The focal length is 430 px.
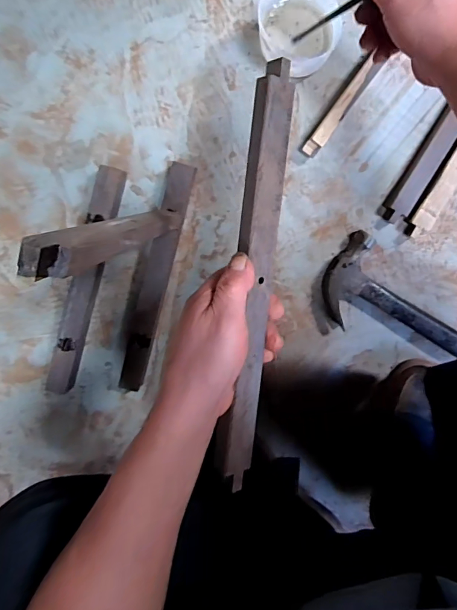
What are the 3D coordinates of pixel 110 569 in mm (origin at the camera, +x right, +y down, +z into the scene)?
(-75, 172, 319)

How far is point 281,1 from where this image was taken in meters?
0.473

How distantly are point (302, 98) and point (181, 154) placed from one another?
183 millimetres

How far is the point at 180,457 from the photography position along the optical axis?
324 millimetres

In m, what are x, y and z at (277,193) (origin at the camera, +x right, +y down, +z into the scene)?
(0.041, -0.093, 0.349)

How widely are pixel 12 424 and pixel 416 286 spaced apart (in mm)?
626

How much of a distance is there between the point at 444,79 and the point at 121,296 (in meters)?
0.498

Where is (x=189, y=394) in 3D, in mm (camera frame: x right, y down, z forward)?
(-26, 61, 319)

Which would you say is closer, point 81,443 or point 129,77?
point 129,77

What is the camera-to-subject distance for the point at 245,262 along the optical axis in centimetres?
34.2

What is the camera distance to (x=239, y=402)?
1.234 ft

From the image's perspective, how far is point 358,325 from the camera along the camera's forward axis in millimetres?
624

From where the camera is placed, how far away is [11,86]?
22.76 inches

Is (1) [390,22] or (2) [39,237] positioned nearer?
(2) [39,237]

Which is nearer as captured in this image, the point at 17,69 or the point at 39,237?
the point at 39,237

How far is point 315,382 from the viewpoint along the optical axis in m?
0.656

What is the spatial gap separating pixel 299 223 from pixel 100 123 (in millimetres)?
304

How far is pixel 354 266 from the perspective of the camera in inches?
23.01

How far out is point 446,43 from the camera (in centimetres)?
29.3

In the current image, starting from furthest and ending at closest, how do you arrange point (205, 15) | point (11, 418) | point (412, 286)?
point (11, 418), point (412, 286), point (205, 15)

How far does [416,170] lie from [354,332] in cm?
24.4

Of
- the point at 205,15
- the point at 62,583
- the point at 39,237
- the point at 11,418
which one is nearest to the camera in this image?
the point at 39,237

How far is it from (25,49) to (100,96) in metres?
0.113
